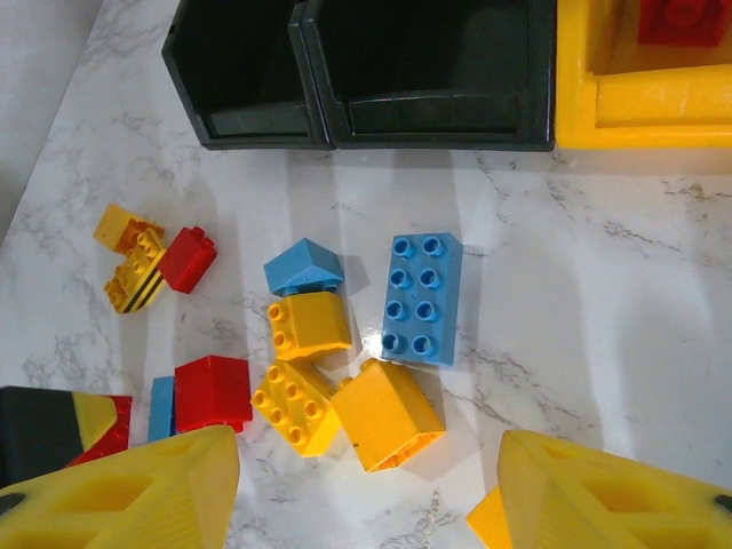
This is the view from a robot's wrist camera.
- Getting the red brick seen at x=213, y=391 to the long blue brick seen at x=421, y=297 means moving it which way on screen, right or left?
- right
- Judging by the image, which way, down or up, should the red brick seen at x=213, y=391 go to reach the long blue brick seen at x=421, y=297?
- up
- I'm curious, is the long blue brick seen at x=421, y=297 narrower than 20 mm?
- no
